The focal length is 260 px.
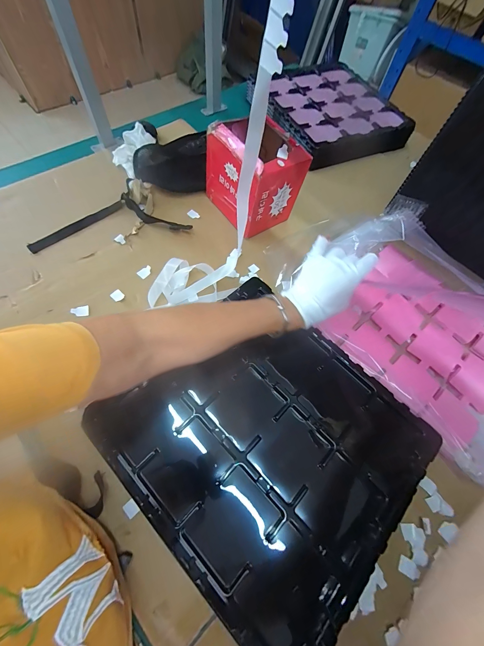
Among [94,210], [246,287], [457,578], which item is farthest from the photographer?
[94,210]

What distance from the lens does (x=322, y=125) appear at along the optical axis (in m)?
0.652

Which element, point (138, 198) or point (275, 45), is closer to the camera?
point (275, 45)

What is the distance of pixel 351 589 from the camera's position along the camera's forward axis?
0.928ft

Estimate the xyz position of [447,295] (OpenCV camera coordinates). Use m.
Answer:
(0.395, -0.053, 0.505)

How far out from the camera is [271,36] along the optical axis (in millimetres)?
228

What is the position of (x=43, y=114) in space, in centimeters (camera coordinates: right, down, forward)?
(-133.8, -140.0, 177.0)

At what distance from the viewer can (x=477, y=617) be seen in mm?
158

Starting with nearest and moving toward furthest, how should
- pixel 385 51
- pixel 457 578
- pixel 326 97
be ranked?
pixel 457 578
pixel 326 97
pixel 385 51

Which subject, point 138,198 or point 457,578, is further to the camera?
point 138,198

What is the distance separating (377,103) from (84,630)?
1050 millimetres

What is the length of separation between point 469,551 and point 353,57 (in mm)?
2056

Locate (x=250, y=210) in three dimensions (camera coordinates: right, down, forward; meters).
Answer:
(0.015, -0.202, 0.473)

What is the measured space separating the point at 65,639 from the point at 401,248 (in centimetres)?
68.7

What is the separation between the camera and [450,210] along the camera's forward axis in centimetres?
49.7

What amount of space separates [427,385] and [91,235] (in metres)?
0.654

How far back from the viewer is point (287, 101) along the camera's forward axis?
690 millimetres

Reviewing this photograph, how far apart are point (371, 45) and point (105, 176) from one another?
1651mm

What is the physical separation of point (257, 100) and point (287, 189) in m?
0.219

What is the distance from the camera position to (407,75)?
3.997ft

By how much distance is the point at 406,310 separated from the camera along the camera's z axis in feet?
1.590

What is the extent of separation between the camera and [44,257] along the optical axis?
47.6cm

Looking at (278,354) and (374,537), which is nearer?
(374,537)
